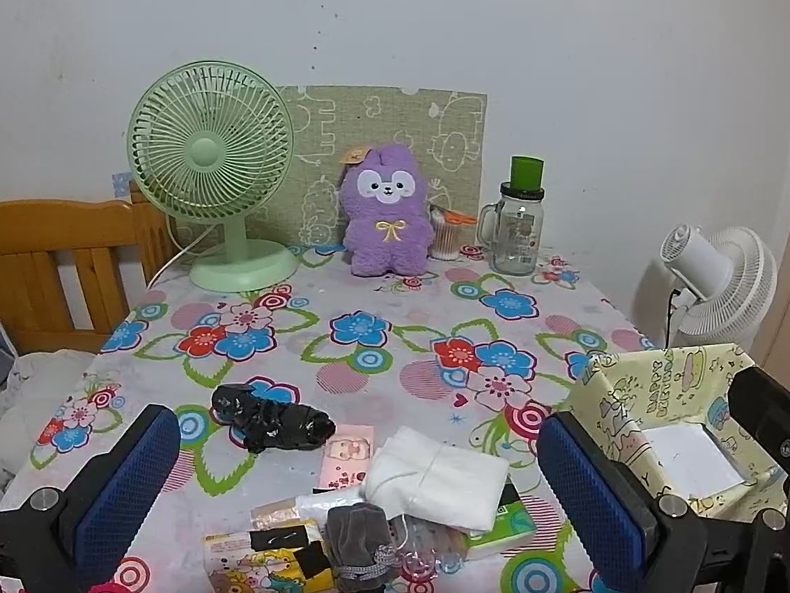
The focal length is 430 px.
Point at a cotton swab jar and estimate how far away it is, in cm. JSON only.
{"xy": [446, 233], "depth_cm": 69.4}
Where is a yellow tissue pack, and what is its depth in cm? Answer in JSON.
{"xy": [263, 561], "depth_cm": 20.3}
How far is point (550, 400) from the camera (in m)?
0.390
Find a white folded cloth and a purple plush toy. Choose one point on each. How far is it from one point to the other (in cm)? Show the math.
White folded cloth: at (439, 479), depth ≈ 25.4 cm
Purple plush toy: at (388, 216), depth ≈ 63.7 cm
Gap in the image plane ≈ 22.8 cm
Depth gap = 63.7 - 25.4 = 38.3 cm
Straight-line distance = sqrt(gap in the image plane^2 + depth gap^2) = sqrt(22.8^2 + 38.3^2) = 44.6 cm
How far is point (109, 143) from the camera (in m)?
0.665
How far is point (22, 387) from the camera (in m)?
0.489
